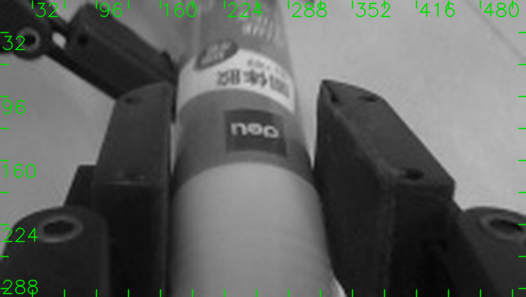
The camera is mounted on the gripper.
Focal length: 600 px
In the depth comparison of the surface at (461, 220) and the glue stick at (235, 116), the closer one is the surface at (461, 220).
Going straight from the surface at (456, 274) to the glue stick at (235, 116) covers 3.9cm.
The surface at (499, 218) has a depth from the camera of 7.5cm.
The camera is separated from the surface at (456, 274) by 7.1cm.
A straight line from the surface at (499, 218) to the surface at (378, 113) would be 2.4cm long.
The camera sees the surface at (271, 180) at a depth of 8.9cm.
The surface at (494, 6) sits 17.7cm from the camera.
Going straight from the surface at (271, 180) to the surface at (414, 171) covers 2.2cm.
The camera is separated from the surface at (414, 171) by 7.6cm.
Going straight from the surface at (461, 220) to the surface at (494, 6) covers 12.2cm.
